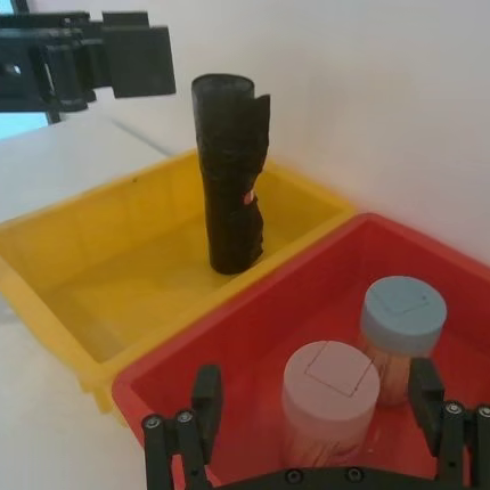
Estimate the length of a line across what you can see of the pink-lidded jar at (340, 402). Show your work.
Physical size ≈ 4.3 cm
Edge pixels: (282, 402), (376, 402)
Size in the image = 376 - 282 = 94 px
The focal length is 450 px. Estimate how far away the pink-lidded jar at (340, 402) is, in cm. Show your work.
Distance = focal length * physical size / size in the image = 450 * 4.3 / 94 = 20.6 cm
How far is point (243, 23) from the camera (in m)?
0.381
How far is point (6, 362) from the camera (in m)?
0.309
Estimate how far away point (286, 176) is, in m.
0.394
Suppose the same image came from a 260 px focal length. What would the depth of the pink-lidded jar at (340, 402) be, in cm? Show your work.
Distance = focal length * physical size / size in the image = 260 * 4.3 / 94 = 11.9 cm
